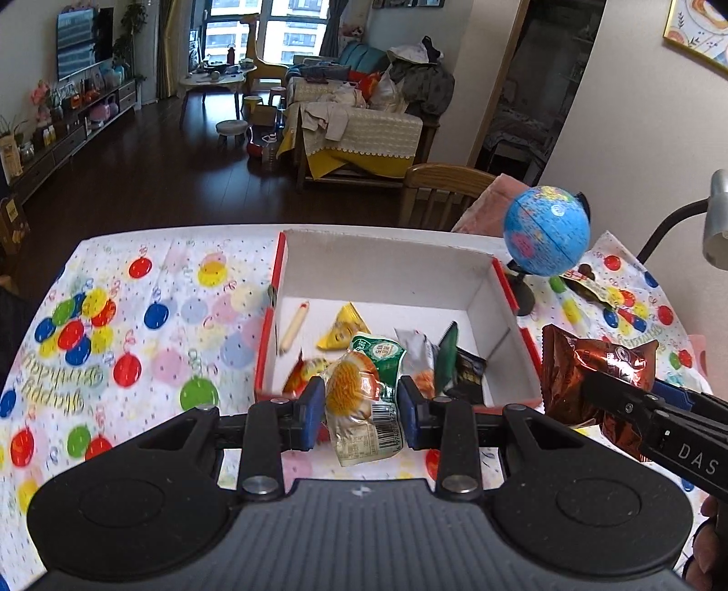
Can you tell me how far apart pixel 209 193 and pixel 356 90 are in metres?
1.184

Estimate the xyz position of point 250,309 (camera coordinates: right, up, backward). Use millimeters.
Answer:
(-145, -10, -438)

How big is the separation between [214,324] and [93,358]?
0.177m

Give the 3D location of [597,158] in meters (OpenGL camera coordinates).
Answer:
(0.786, 0.477, -0.850)

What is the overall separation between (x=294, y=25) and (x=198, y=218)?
361.3cm

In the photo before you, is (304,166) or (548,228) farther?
(304,166)

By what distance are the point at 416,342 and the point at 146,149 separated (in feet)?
10.138

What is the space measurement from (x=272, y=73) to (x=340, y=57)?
0.893 meters

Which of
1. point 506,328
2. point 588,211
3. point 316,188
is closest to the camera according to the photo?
point 506,328

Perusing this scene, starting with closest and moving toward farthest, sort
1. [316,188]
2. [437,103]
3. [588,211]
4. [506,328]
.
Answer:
[506,328] < [588,211] < [437,103] < [316,188]

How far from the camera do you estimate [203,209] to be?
1.864m

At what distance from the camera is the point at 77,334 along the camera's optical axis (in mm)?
347

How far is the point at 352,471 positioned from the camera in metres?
0.318

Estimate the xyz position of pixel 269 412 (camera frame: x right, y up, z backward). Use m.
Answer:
(-0.026, -0.032, -0.093)

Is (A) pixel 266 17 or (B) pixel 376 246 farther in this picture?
(A) pixel 266 17

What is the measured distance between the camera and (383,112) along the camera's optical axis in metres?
1.783

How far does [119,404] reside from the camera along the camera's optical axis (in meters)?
0.305

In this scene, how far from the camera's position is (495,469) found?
0.337m

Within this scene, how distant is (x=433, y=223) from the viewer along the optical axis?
3.261ft

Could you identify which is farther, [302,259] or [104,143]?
[104,143]

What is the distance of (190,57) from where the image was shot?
3.312 meters

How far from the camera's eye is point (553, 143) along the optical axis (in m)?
2.787

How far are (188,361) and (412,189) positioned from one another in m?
0.726
